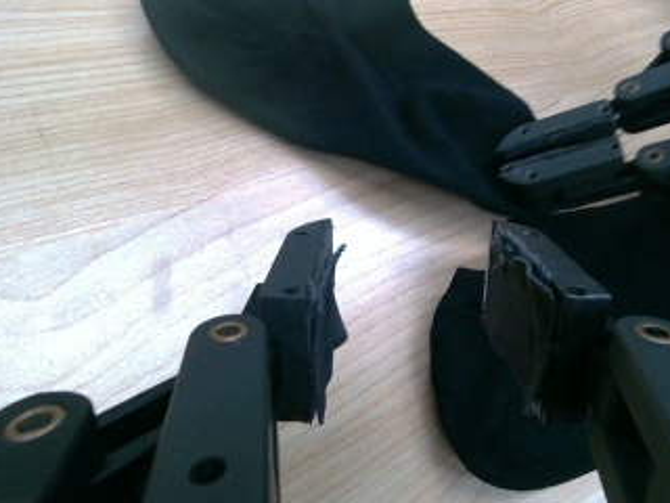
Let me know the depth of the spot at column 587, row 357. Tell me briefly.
The depth is 7.3 cm.
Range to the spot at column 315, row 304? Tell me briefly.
The depth is 8.1 cm.
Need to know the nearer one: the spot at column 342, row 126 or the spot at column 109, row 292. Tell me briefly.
I'd say the spot at column 109, row 292.
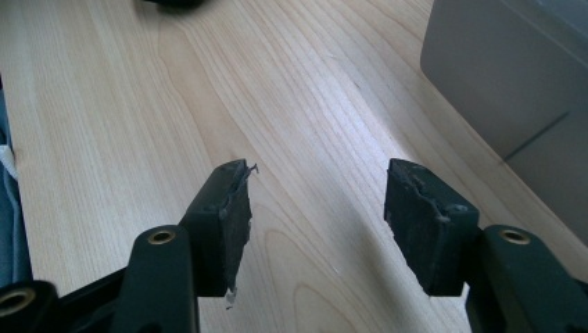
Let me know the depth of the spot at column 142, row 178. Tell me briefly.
The depth is 17.5 cm.
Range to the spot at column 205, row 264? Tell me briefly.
The depth is 7.4 cm.
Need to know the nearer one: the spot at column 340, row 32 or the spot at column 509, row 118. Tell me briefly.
I'd say the spot at column 509, row 118.
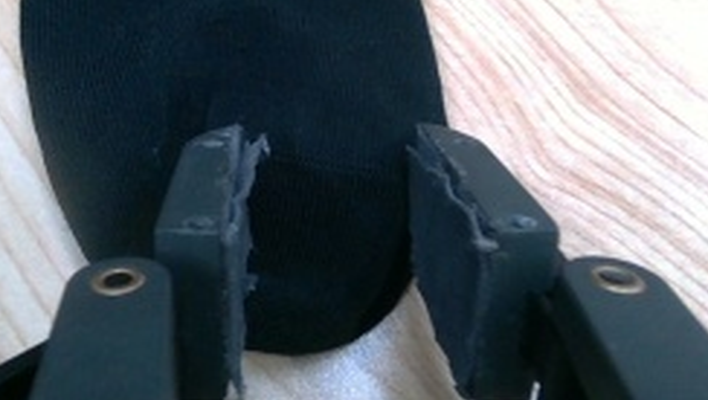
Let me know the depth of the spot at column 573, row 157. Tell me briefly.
The depth is 12.4 cm.
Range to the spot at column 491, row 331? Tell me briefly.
The depth is 7.5 cm.
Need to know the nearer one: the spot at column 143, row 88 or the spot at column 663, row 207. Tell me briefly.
I'd say the spot at column 143, row 88.
